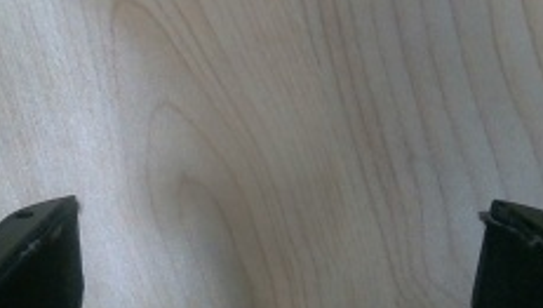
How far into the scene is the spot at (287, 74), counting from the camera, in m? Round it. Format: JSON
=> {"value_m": 0.14}
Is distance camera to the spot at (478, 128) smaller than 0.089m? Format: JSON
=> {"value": false}
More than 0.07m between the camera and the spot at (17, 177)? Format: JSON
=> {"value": true}
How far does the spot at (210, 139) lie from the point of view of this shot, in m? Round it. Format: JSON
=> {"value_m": 0.14}
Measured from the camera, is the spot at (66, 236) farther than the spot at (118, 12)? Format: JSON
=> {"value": false}
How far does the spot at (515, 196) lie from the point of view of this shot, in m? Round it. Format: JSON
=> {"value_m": 0.15}
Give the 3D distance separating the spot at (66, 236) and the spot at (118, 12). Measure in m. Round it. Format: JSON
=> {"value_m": 0.08}
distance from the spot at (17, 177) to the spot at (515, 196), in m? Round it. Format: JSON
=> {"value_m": 0.14}
